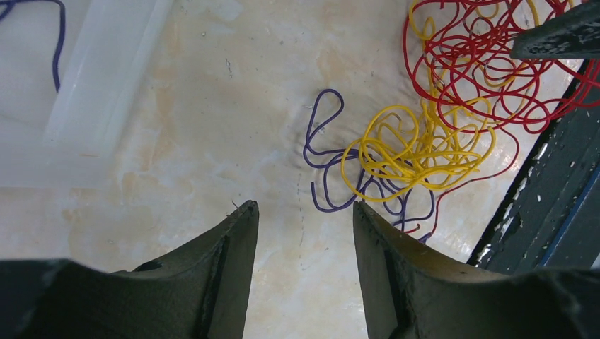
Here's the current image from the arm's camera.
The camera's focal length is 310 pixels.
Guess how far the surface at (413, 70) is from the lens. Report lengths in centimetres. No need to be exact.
about 20 centimetres
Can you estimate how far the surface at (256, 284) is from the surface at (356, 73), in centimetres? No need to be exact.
about 15 centimetres
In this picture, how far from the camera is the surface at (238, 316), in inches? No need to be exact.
about 4 inches
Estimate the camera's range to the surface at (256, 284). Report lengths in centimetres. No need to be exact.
about 20 centimetres
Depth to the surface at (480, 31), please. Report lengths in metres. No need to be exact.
about 0.21 metres
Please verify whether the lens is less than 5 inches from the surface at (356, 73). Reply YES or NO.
NO
